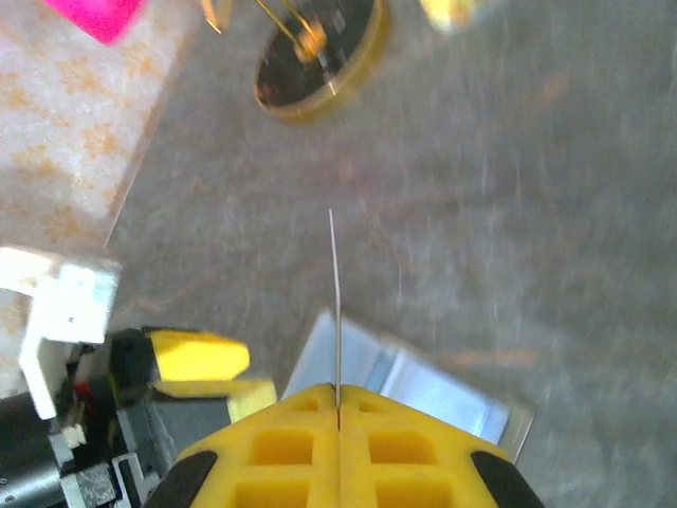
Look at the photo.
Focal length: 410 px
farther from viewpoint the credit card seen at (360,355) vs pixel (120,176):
pixel (120,176)
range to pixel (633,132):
0.22 m
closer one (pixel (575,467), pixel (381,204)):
pixel (575,467)
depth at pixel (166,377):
0.26 m
